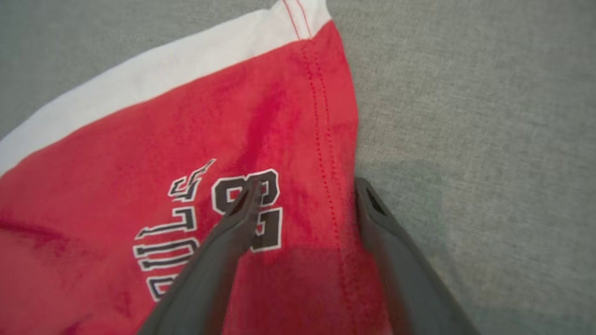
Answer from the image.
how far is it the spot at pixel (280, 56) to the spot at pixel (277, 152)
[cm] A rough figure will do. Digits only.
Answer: 5
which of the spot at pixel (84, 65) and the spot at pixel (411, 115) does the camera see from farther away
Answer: spot at pixel (84, 65)
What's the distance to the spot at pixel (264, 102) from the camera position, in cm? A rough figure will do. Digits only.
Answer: 12
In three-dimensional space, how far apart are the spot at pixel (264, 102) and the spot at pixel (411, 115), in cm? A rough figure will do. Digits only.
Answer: 7
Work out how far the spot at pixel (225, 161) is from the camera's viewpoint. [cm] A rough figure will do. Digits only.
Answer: 12
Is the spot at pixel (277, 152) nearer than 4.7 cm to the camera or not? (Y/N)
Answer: N
